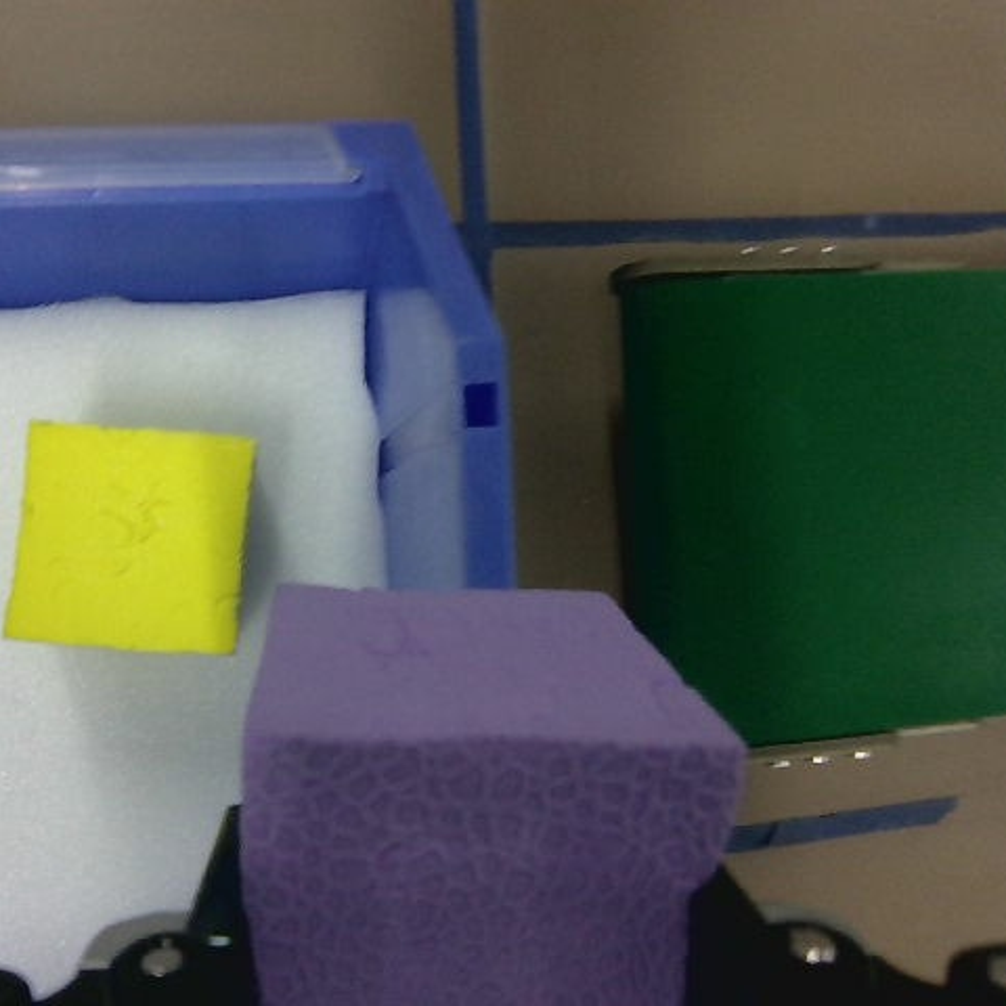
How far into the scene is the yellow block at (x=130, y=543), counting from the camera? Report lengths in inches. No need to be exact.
Roughly 10 inches.

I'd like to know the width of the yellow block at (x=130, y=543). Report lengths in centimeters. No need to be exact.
Just about 6 centimeters.

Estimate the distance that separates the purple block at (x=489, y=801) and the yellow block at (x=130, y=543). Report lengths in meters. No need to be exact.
approx 0.16 meters

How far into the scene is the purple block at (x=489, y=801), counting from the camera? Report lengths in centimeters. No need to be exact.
Close to 13 centimeters.

